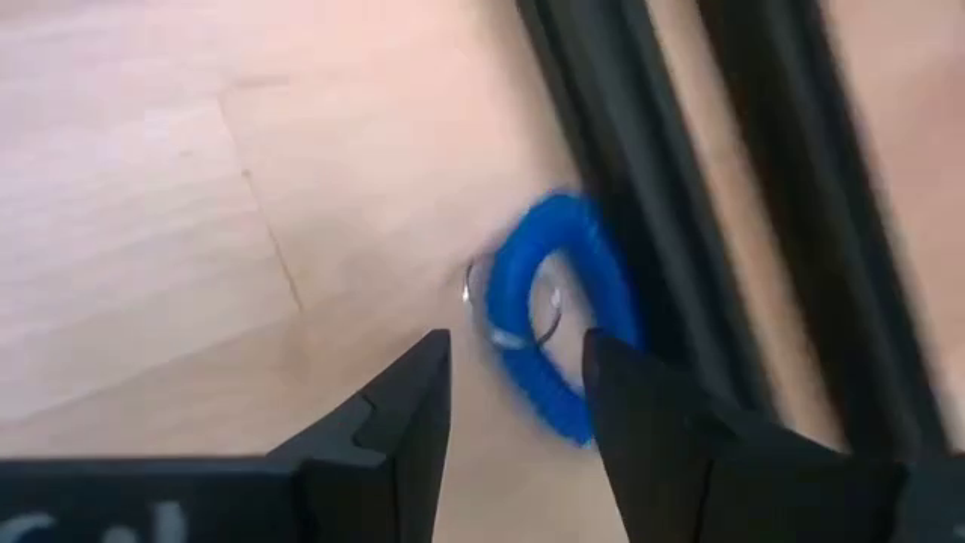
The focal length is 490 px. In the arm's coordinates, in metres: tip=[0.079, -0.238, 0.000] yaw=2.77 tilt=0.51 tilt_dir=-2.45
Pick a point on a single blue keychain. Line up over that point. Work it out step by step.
Single blue keychain: pixel (581, 287)
Going straight down, the gripper lands at: (529, 356)
Gap right in the picture: about 0.013 m
Gap up in the picture: about 0.016 m
Picture right, in the arm's axes = (cos(yaw), sin(yaw)) = (cos(2.77), sin(2.77)) = (-0.932, 0.363)
Picture up, in the arm's axes = (-sin(yaw), cos(yaw)) = (-0.363, -0.932)
Move = gap right * picture right + gap up * picture up = 0.013 * (-0.932, 0.363) + 0.016 * (-0.363, -0.932) = (-0.018, -0.010) m
Goal = tip + move = (0.079, -0.238) + (-0.018, -0.010) = (0.061, -0.248) m
Length of the move = sqrt((-0.018)^2 + (-0.010)^2) = 0.021 m
Lined up before the move (within 0.02 m)? 0.021 >= 0.02, so no
